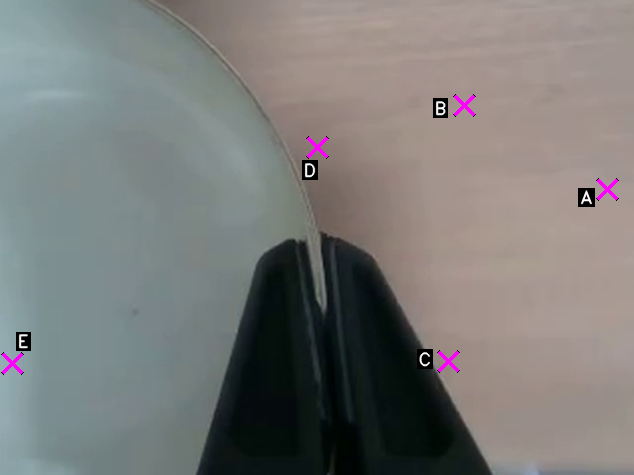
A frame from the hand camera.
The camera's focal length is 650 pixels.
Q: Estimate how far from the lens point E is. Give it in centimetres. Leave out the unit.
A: 14.9
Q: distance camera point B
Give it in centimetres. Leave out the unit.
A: 21.5
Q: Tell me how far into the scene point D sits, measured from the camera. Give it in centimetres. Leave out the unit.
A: 21.5
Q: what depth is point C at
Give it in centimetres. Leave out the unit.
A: 18.8
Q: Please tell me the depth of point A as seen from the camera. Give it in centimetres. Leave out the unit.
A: 20.1
